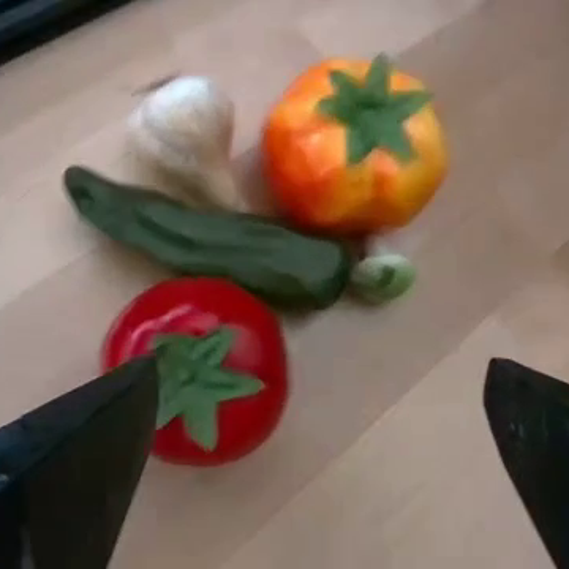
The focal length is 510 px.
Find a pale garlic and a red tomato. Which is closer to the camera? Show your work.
Pale garlic: at (182, 128), depth ≈ 20.7 cm
Red tomato: at (195, 367), depth ≈ 16.4 cm
Comparison: 16.4 < 20.7
Closer: red tomato
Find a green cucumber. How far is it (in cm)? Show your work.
Pixel: (203, 239)
Edge pixels: (68, 193), (347, 286)
Size in pixels = √((347 - 68)² + (286 - 193)²) = 294 px
Actual size ≈ 12.1 cm
Depth = focal length × actual size / size in pixels = 510 × 12.1 / 294 = 21.0 cm
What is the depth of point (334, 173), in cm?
19.9
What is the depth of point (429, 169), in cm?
20.8
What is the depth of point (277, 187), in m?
0.22
